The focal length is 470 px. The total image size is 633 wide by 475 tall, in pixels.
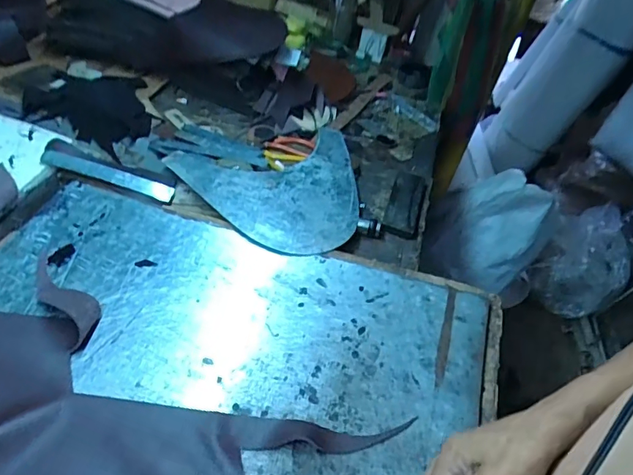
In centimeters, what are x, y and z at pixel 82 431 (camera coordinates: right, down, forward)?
(-23.1, 19.2, 46.7)

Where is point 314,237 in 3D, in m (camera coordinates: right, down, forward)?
(-0.002, 0.000, 0.673)

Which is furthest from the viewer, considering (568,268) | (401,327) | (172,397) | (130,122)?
(568,268)

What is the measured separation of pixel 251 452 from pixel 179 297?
21.3 centimetres

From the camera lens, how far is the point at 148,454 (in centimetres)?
46.0

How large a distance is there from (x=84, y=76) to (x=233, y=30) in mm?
319

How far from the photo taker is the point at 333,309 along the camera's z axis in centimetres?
59.6

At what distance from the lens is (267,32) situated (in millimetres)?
900

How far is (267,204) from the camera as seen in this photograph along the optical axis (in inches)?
27.95

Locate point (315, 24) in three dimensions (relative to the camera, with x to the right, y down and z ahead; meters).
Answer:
(-0.002, -0.518, 1.151)

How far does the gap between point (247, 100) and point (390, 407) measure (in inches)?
25.76

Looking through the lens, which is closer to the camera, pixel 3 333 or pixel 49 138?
pixel 3 333

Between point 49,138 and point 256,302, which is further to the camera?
point 49,138

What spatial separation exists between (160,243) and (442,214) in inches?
33.46

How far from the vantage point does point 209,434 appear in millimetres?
479

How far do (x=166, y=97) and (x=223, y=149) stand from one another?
21.1cm

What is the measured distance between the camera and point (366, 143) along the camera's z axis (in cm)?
92.5

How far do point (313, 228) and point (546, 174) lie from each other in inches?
65.47

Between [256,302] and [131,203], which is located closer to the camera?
[256,302]

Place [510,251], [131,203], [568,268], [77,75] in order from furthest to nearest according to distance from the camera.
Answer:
[568,268], [510,251], [77,75], [131,203]

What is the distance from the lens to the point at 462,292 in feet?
2.05

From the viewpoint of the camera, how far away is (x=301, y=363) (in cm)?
54.6

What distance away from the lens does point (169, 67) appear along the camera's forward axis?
94.4 cm
